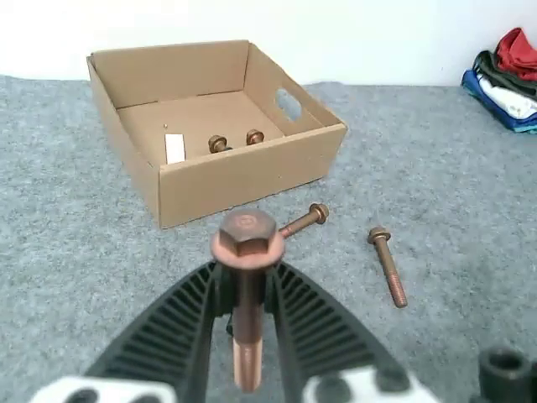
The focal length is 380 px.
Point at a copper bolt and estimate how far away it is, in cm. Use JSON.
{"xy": [379, 235], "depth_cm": 31.5}
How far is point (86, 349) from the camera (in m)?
0.235
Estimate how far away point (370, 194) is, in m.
0.357
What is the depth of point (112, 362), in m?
0.080
